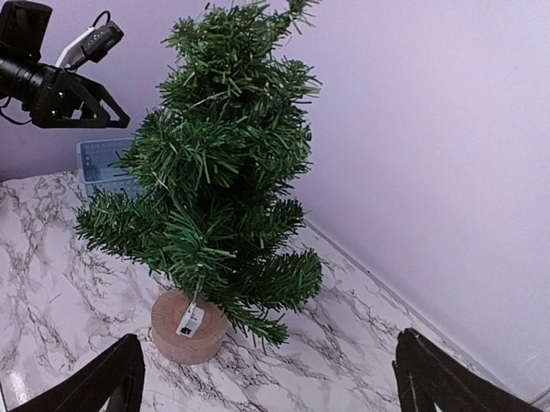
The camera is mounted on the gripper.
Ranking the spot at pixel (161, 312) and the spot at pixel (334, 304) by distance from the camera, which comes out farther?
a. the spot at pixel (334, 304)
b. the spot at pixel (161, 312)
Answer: a
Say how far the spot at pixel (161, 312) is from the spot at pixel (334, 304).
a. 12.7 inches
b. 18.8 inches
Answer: a
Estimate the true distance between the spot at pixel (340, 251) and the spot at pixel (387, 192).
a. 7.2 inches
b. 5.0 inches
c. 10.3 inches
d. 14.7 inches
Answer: a
